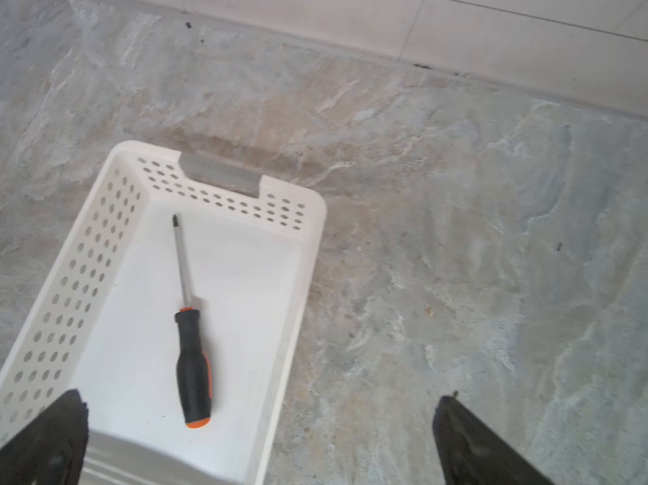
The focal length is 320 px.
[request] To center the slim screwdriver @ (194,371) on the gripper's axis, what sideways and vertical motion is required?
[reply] Left: 8.3 cm, then down: 16.0 cm.
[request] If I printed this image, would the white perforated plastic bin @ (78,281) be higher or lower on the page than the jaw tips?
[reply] Higher.
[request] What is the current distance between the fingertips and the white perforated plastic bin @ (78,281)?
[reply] Roughly 28.1 cm.
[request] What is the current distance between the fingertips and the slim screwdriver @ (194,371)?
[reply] Roughly 22.9 cm.
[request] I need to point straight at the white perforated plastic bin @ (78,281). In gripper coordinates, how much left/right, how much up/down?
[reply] Left: 19.4 cm, then down: 9.4 cm.
